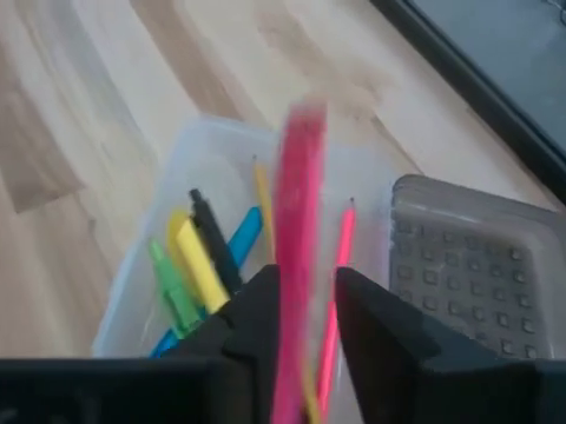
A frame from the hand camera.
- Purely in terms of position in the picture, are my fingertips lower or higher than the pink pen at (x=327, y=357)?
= higher
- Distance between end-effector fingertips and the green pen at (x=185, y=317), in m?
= 0.098
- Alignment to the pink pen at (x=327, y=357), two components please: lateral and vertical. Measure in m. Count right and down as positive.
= (0.019, 0.088)
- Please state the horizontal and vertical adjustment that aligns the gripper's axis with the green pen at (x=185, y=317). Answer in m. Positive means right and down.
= (-0.053, 0.056)
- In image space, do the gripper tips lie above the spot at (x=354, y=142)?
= no
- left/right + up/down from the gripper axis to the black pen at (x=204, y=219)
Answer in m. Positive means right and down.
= (-0.048, 0.021)
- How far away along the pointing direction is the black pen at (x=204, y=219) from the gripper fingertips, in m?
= 0.100
